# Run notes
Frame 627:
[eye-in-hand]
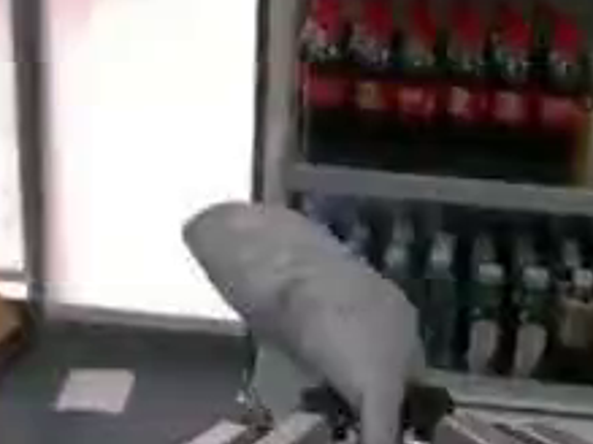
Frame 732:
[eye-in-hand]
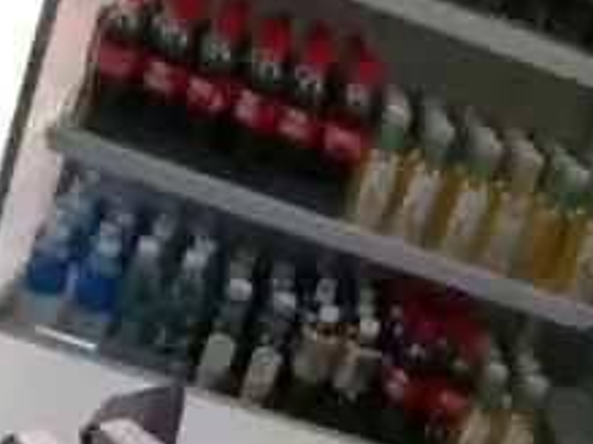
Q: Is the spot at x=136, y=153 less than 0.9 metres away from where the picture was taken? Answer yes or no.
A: No
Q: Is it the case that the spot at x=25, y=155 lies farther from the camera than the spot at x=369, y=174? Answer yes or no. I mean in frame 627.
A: Yes
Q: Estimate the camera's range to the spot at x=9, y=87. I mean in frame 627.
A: Looks like 2.07 metres.
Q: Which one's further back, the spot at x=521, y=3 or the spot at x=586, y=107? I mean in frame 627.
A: It's the spot at x=521, y=3.
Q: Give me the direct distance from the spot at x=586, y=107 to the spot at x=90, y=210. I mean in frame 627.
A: approx 1.24 metres
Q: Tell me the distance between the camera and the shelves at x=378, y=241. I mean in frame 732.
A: The depth is 1.34 metres.
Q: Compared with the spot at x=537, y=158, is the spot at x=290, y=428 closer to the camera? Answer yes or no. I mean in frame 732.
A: Yes
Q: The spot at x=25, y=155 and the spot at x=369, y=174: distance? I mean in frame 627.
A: I'd say 1.03 metres.
